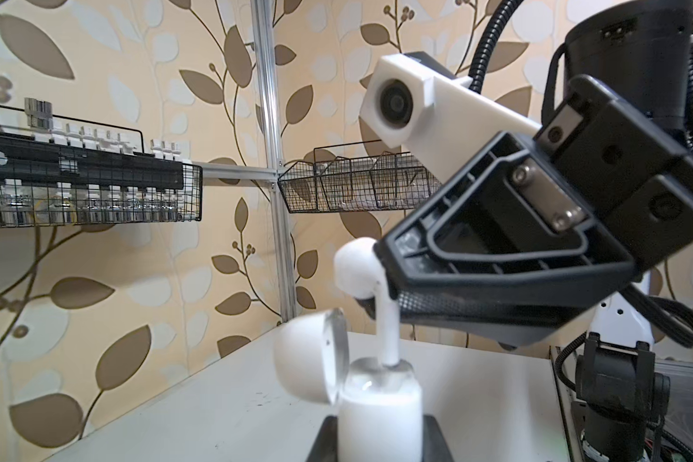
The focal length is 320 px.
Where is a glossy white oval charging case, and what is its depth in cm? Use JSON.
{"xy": [379, 442], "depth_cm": 6.7}
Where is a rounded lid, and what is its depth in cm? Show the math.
Position in the image: (306, 358)
Endpoints: (274, 363), (348, 354)
Size in pixels = √((348 − 274)² + (363 − 354)²) = 75 px
Physical size ≈ 2.0 cm
Distance = focal length × physical size ÷ size in pixels = 320 × 2.0 ÷ 75 = 8.5 cm
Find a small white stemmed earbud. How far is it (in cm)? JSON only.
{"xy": [354, 265], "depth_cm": 8.6}
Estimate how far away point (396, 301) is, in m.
0.085
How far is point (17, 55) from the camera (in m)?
0.454
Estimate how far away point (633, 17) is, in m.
0.152
